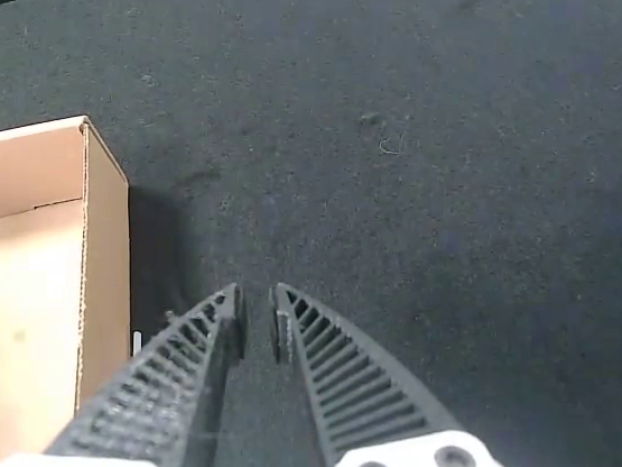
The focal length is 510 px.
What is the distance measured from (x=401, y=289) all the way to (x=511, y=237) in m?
0.056

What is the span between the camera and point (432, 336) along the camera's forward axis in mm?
215

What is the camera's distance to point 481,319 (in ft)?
0.710

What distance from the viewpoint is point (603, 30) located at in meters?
0.289

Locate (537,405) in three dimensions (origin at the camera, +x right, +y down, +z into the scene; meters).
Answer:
(0.086, 0.065, 0.198)

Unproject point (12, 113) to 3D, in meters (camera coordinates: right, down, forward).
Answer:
(-0.184, -0.074, 0.307)

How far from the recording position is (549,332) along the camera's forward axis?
0.211 metres

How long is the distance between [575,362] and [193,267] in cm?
16.8

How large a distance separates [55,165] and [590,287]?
0.799ft

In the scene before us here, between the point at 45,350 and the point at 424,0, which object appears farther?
the point at 424,0

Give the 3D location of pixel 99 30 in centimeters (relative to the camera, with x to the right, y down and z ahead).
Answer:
(-14.3, -13.7, 33.8)

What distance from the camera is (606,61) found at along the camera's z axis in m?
0.278

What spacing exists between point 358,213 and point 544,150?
0.096 meters

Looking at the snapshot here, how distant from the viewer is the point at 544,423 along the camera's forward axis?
0.195 meters

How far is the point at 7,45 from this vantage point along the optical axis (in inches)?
13.43

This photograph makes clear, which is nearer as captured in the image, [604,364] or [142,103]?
[604,364]

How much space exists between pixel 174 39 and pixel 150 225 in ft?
0.459

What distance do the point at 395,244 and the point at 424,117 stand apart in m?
0.078

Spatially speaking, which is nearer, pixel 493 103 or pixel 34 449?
pixel 34 449

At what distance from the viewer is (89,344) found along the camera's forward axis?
0.177 m

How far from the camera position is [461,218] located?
24.0cm
